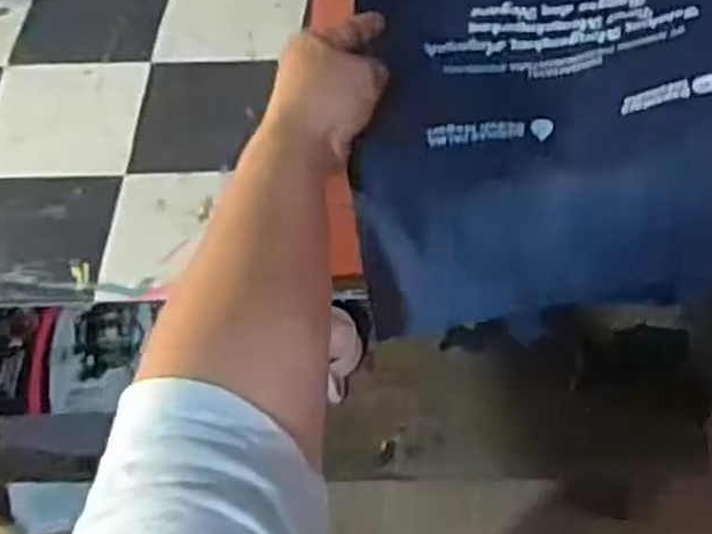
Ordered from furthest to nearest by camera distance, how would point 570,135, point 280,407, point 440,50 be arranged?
point 440,50, point 570,135, point 280,407

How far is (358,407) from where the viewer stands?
1.167 metres

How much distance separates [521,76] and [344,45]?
0.384 ft

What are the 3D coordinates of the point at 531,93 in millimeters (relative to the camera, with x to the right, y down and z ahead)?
(114, -114, 537)

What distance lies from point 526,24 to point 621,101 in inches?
5.08

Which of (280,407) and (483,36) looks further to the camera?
(483,36)

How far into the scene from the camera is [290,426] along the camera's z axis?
387mm

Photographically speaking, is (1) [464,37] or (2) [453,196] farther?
(1) [464,37]

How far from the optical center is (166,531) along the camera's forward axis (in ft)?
1.066

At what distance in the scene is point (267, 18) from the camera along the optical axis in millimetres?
928

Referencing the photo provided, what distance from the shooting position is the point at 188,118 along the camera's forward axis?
2.925ft

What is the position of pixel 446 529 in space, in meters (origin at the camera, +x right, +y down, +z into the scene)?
(0.087, 0.250, 0.791)

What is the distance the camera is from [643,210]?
51.6 centimetres

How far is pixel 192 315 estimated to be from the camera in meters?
0.416

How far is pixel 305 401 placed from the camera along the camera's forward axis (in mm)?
401

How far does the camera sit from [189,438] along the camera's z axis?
35.4cm

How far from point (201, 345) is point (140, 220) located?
42.3 cm

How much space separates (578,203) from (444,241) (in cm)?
9.0

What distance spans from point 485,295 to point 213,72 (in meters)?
0.480

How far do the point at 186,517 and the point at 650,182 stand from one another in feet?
1.108

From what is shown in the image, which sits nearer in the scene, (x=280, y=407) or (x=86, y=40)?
(x=280, y=407)

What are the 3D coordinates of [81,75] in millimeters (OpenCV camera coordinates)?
(-244, -181, 898)

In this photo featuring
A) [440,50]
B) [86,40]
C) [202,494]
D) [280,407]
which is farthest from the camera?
[86,40]
